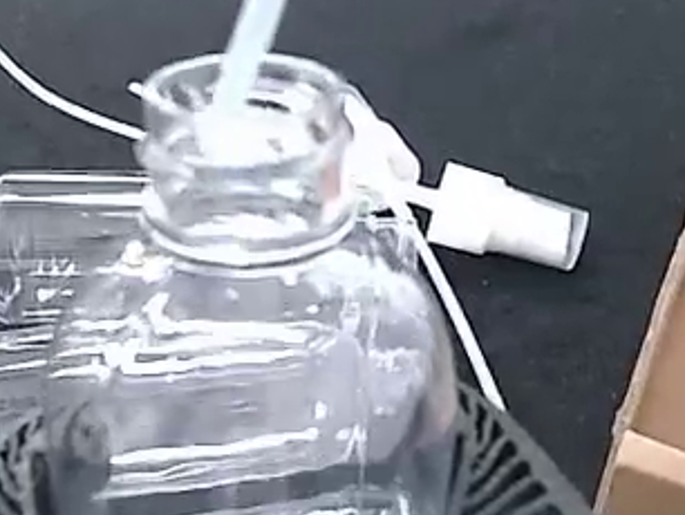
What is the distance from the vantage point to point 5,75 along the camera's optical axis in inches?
15.38

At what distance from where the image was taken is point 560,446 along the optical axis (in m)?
0.280

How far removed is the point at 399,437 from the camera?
4.26 inches

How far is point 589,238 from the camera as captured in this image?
33.0 cm

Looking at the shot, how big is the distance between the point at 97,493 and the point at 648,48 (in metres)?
0.341

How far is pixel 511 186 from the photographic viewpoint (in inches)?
13.59

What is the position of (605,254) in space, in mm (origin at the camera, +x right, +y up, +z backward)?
(83, 1, -326)

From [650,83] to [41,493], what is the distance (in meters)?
0.324

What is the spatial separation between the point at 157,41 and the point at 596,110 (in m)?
0.173

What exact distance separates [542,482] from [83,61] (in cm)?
33.2

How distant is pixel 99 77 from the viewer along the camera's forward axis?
15.33 inches

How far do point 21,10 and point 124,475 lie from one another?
0.358 metres

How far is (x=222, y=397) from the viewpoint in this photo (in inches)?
4.13

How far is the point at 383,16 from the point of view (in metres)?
0.417

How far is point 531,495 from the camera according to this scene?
10.5 cm

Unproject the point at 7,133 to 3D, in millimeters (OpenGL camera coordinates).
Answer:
(-122, 45, -366)

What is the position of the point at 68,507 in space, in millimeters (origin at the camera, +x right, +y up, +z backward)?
(-29, -26, -107)
